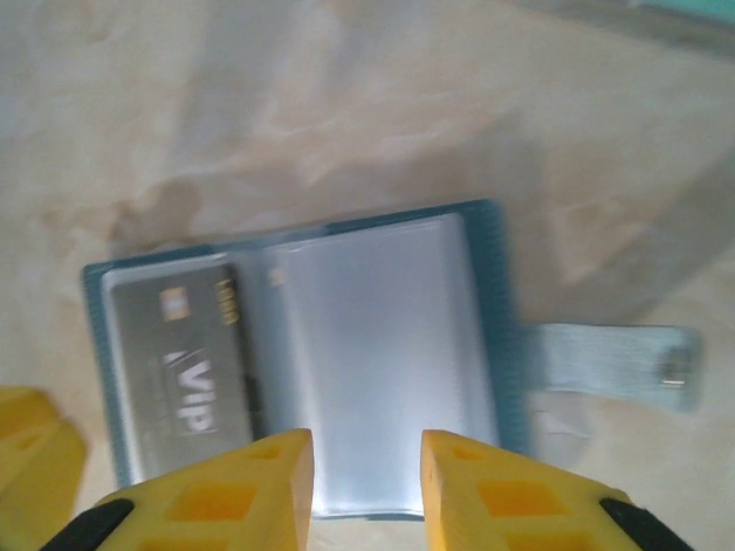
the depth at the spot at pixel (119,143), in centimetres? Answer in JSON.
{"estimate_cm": 18}
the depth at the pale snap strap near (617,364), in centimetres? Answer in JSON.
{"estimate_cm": 14}
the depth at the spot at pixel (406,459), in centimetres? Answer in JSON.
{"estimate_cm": 15}
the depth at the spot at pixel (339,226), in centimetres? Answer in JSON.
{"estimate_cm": 16}
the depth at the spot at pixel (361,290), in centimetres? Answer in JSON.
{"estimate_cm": 15}
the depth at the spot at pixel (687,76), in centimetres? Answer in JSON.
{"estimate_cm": 14}
